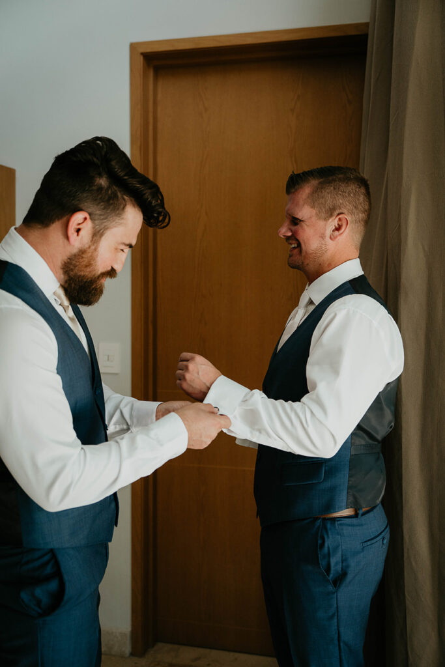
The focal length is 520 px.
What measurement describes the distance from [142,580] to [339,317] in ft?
5.41

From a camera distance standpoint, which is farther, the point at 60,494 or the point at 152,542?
the point at 152,542

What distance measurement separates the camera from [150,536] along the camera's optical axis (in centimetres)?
236

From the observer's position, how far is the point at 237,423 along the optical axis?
1311mm

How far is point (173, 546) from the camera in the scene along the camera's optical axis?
2.41 metres

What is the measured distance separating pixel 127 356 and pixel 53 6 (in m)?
1.55

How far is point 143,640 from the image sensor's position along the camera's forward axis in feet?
7.59

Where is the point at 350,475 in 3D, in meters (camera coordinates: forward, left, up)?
(1.37, -0.34, -0.38)

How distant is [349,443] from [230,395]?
0.34m

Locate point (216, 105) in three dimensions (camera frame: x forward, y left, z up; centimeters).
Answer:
(227, 3, 100)

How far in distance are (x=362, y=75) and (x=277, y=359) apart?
1.38 meters

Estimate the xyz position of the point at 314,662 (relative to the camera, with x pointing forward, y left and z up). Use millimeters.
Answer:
(1352, -240, -858)

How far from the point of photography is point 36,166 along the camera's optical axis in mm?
2309

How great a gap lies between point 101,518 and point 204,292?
125 cm

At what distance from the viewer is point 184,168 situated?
2.31m

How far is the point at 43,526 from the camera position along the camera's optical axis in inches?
44.3

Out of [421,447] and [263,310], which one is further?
[263,310]

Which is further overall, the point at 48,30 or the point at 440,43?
the point at 48,30

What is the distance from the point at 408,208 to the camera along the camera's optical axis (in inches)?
58.3

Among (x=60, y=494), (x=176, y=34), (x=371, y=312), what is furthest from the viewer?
(x=176, y=34)

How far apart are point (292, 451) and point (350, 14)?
1.73 m

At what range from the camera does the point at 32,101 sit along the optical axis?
2.29 metres

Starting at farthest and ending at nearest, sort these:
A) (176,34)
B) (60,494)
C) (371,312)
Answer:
(176,34) > (371,312) > (60,494)
